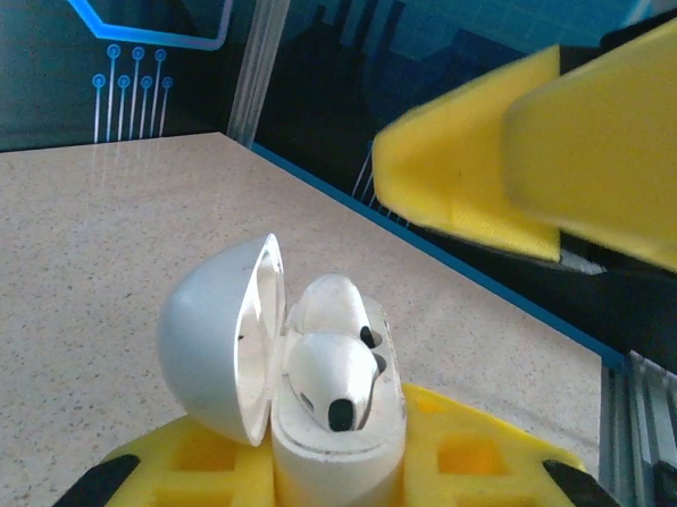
- distance camera to the point at <365, 377>: 0.064 m.
- the charging case at <339, 448> depth (from camera): 0.058 m.
- front-most of the point at <494, 36>, the point at <160, 437>: The point at <160, 437>.
- the point at <8, 305> depth: 0.337 m.
- lens-to-point at <220, 89> distance: 0.754 m.
- foreground pick, the point at <624, 406> vs the point at <304, 425>: The point at <304, 425>.
